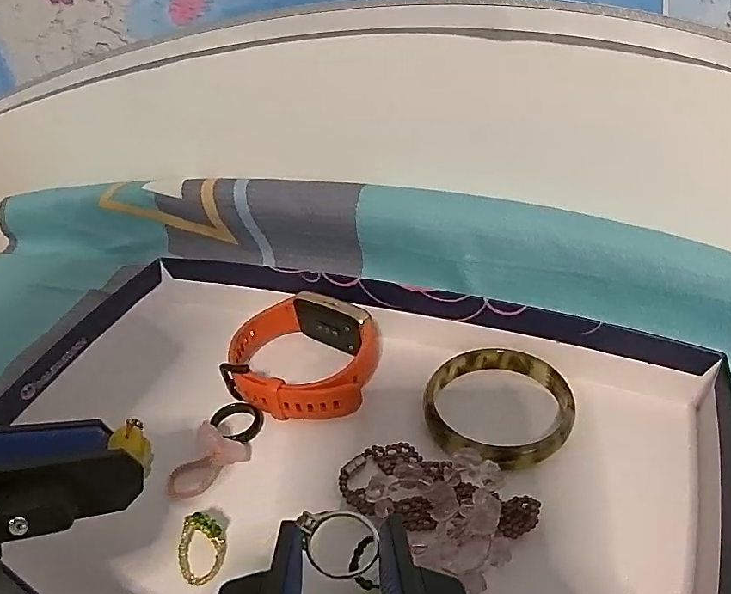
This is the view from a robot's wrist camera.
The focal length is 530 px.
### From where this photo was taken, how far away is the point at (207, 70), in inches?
12.8 in

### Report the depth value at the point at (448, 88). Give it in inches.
10.6 in

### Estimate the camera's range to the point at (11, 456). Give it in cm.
11.9 cm

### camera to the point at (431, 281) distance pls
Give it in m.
0.306 m

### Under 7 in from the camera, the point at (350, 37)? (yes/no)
no

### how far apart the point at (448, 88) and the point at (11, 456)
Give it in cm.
25.9 cm

